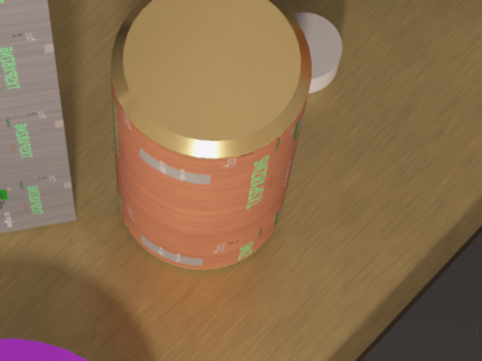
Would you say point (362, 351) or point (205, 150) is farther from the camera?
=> Comparing point (362, 351) with point (205, 150), the object at greater depth is point (362, 351).
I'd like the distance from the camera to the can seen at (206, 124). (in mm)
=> The camera sees the can seen at (206, 124) at a depth of 495 millimetres.
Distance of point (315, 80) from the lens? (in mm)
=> In camera coordinates, point (315, 80) has a depth of 625 millimetres.
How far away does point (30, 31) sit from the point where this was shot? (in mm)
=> Measured from the camera, point (30, 31) is 456 millimetres away.
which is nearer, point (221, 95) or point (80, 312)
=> In the depth comparison of point (221, 95) and point (80, 312), the closer one is point (221, 95).
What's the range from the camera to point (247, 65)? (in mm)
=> Point (247, 65) appears at a camera distance of 504 millimetres.
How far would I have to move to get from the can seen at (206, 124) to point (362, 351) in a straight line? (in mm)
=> The actual distance between the can seen at (206, 124) and point (362, 351) is close to 144 millimetres.
